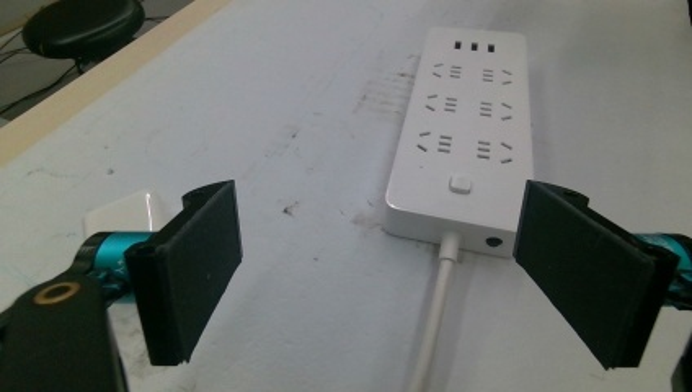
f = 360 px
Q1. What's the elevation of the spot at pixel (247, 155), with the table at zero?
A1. Approx. 0.0 centimeters

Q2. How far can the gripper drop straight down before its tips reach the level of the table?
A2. Approx. 10.5 centimeters

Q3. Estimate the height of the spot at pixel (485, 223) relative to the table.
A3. Approx. 2.9 centimeters

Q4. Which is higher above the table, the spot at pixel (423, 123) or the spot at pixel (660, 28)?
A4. The spot at pixel (423, 123)

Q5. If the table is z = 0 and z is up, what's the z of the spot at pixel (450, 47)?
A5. Approx. 3.0 centimeters

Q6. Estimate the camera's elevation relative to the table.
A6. Approx. 20.0 centimeters

